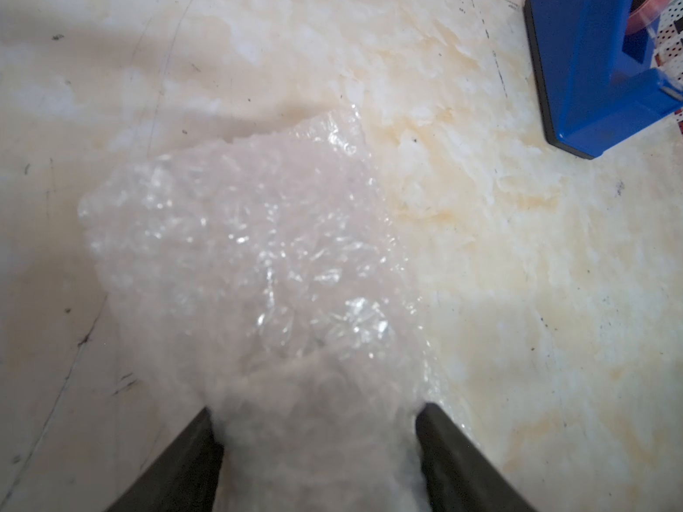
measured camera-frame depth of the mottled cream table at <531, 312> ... 207 mm
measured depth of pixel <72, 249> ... 99 mm
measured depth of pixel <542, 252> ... 227 mm
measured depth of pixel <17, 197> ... 94 mm
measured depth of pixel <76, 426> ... 91 mm
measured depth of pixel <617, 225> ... 288 mm
